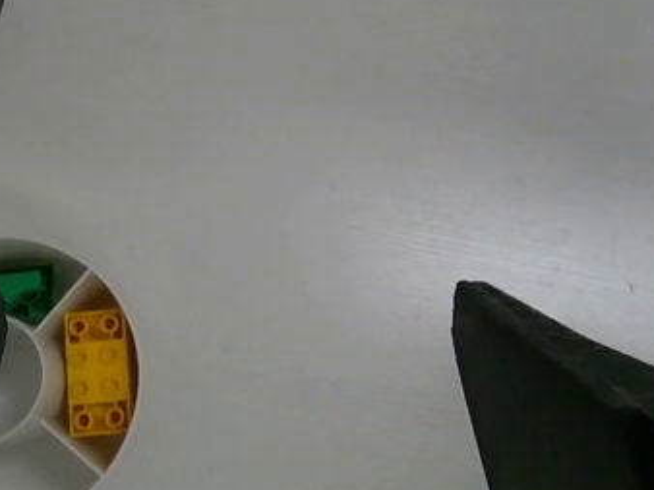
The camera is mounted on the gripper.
To bring the green lego near (26,285) and the gripper together by moving only the green lego near (26,285), which way should it go in the camera view: left or right?
A: right
B: left
Answer: A
Does the left half of the photo contain less or more of the yellow lego near (99,372) than the right half?
A: more
B: less
Answer: A
After mirroring the image top-to-bottom, is the green lego near (26,285) on the right or left side?
A: right
B: left
Answer: B
